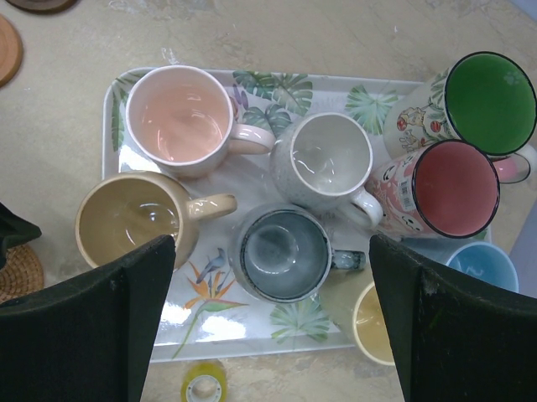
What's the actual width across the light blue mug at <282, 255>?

Around 0.088 meters

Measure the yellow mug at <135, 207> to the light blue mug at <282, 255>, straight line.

Around 0.160 meters

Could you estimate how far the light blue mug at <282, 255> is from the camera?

Around 0.361 meters

